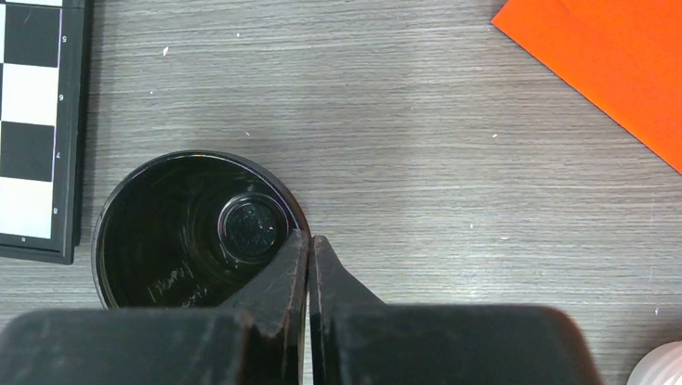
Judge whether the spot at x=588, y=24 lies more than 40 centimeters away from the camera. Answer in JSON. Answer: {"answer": false}
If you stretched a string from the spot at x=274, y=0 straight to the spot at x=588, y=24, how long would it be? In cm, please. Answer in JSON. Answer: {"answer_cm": 17.2}
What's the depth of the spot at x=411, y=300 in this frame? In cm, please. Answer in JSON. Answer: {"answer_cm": 26.2}
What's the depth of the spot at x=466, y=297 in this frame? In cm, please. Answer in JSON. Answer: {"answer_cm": 26.1}
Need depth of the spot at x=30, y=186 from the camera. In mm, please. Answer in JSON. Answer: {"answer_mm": 238}
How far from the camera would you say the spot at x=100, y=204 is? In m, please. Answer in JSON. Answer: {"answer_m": 0.260}
